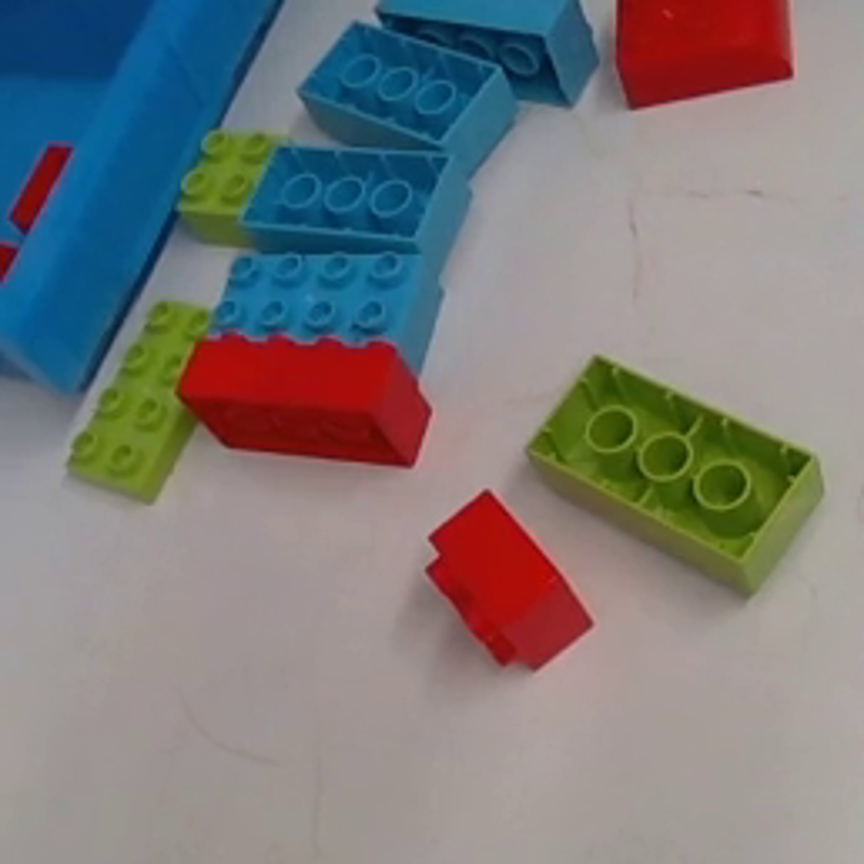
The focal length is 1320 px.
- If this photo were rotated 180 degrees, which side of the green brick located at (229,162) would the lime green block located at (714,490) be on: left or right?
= left
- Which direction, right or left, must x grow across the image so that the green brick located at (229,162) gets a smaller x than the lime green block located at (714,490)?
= right
